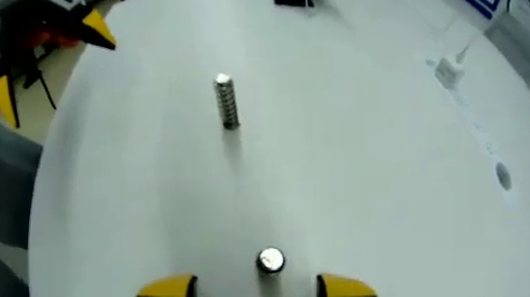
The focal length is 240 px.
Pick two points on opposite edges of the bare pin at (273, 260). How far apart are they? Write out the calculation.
True span: about 1.4 cm
Edge pixels: (256, 260), (284, 260)
Span in the image = 284 - 256 = 28 px
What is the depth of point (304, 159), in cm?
20.1
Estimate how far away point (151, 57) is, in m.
0.284
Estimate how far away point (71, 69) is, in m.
1.677
